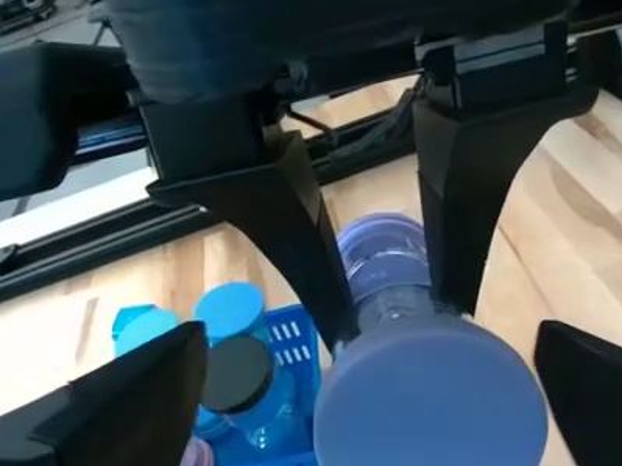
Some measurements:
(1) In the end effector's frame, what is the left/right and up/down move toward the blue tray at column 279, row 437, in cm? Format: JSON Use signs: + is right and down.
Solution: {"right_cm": -4.0, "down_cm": 15.4}
